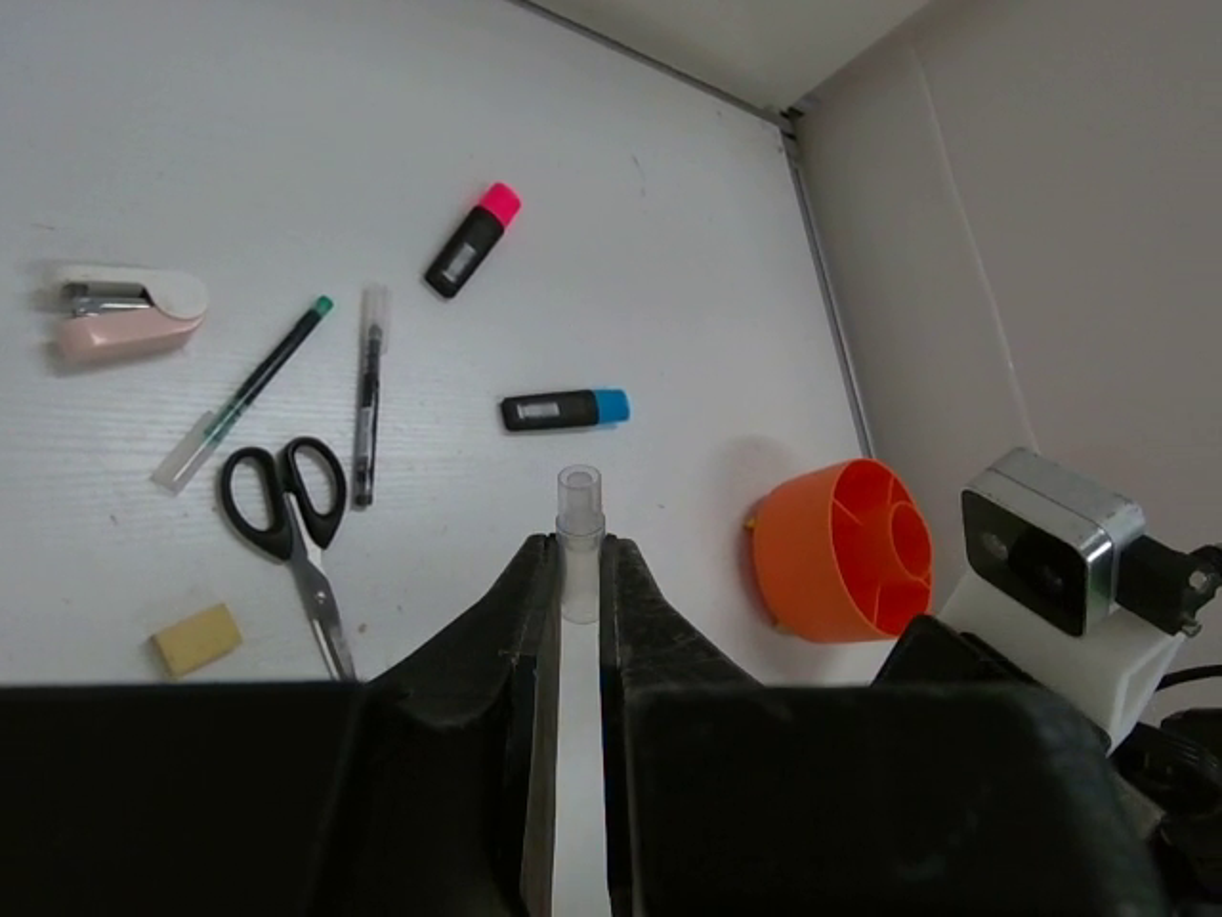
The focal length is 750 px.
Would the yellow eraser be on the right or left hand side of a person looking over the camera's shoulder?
left

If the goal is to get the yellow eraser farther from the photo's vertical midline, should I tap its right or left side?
right

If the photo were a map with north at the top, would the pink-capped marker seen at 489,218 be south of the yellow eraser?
no

